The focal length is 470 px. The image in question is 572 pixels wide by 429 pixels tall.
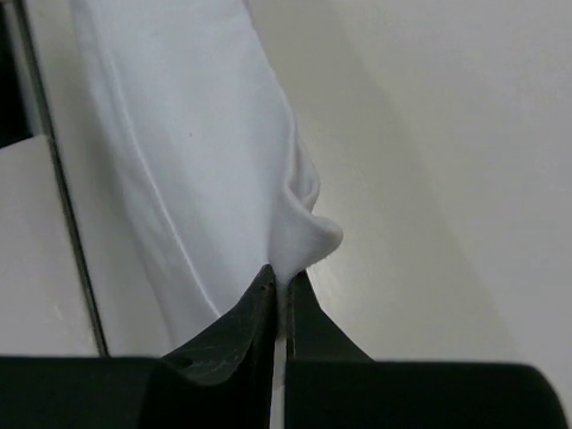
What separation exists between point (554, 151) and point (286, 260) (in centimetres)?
43.6

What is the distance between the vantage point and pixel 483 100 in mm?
493

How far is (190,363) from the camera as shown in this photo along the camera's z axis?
74mm

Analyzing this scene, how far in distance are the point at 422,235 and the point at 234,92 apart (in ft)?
0.99

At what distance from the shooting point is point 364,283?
43.7 centimetres

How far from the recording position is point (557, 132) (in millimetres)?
477

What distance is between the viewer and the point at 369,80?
509mm

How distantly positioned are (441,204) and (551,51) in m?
0.23

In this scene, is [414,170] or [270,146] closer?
[270,146]

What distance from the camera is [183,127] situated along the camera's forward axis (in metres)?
0.20

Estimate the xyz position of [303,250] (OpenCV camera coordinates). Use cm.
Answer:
(0.5, 1.1, 14.3)

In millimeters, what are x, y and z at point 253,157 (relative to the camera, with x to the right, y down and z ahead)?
(-13, -22, 185)

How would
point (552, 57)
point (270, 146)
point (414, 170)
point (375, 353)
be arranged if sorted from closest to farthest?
point (270, 146) < point (375, 353) < point (414, 170) < point (552, 57)

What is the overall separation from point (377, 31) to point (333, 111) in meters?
0.12

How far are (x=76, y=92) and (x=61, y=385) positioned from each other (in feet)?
1.83

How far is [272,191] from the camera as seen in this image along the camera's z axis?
0.17 m

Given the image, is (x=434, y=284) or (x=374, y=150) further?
(x=374, y=150)

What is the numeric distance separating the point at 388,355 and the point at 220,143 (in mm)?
296

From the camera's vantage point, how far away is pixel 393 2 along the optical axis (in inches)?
21.39

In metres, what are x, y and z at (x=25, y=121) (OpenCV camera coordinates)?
(-0.282, -0.100, 0.512)

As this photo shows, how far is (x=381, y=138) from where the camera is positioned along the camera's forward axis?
0.48 metres

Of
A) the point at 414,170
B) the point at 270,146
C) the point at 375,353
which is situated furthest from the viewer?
the point at 414,170

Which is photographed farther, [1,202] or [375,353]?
[1,202]
